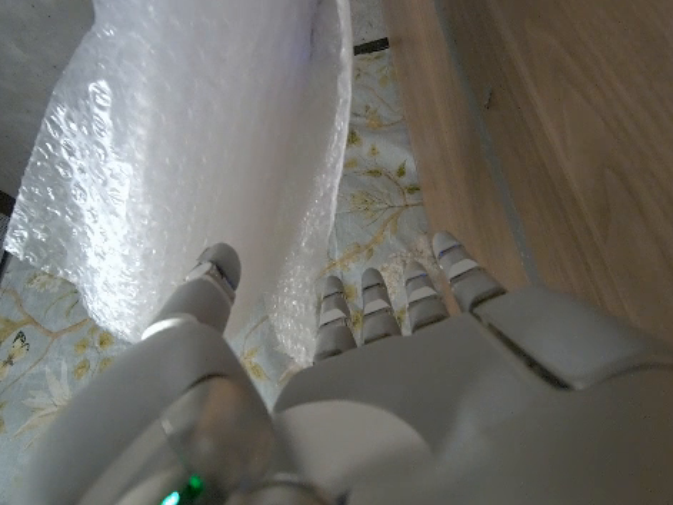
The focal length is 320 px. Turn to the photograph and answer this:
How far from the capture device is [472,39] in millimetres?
333

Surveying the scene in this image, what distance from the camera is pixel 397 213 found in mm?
593

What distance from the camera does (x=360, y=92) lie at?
0.755m

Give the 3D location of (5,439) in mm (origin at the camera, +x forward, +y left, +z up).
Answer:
(481, 511, -265)

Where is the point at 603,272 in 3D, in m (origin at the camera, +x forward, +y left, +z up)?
(0.187, -0.157, -0.011)

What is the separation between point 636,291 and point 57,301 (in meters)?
0.809

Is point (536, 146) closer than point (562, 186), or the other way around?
point (562, 186)

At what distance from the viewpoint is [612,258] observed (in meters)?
0.180

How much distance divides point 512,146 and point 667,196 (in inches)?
5.52

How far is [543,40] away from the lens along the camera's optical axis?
0.727 ft

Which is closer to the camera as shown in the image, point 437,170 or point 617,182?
point 617,182

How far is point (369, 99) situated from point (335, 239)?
0.353 m

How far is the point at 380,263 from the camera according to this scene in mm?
546

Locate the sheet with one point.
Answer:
[215,140]

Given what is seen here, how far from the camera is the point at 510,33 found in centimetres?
26.0

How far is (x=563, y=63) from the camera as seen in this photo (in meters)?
0.204

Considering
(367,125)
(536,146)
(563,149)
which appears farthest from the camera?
(367,125)

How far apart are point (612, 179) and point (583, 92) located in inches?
2.05
